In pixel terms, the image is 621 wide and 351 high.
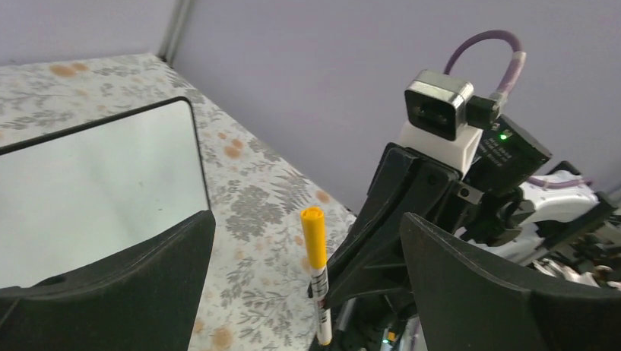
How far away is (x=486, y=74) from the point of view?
65.3 centimetres

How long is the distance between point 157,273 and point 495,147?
0.28 metres

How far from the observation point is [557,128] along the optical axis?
65.1cm

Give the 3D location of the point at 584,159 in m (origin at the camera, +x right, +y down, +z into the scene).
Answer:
(0.560, -0.032, 0.656)

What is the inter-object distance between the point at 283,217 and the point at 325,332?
0.45 metres

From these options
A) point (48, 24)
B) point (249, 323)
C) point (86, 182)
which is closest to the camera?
point (86, 182)

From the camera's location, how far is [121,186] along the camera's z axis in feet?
1.18

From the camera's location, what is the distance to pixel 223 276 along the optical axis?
50.4 centimetres

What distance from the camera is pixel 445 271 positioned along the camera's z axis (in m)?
0.10

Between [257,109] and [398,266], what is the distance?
2.358 feet

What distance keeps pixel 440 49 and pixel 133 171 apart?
2.014ft

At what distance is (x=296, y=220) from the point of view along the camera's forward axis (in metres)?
0.69

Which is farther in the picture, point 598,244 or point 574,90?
point 598,244

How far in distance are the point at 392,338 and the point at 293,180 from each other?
39.3cm

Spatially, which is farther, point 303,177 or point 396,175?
point 303,177

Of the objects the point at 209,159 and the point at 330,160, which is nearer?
the point at 209,159

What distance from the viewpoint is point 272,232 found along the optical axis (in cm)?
62.7

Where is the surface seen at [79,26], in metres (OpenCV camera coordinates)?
(-0.459, -0.295, 0.646)

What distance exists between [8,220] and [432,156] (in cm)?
34.4

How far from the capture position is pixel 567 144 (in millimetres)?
656

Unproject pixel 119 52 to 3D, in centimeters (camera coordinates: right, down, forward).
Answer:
(-45.1, -29.2, 76.9)

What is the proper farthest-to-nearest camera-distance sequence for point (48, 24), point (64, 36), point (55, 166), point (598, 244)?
point (598, 244) > point (64, 36) > point (48, 24) > point (55, 166)

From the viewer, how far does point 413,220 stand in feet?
0.43
